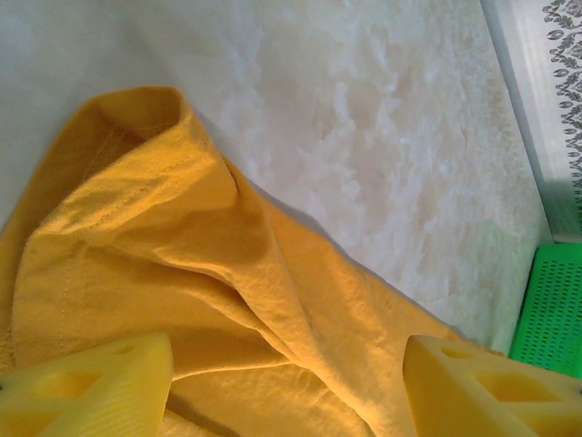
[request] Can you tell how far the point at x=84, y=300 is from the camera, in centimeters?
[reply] About 14.0 centimeters
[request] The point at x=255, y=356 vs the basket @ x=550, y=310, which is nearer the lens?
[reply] The point at x=255, y=356
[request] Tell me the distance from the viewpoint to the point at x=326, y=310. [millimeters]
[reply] About 231 millimeters
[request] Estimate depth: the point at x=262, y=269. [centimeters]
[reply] About 15.8 centimeters
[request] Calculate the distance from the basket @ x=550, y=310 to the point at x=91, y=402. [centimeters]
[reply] About 71.3 centimeters
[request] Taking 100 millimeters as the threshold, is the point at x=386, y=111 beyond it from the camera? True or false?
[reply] True
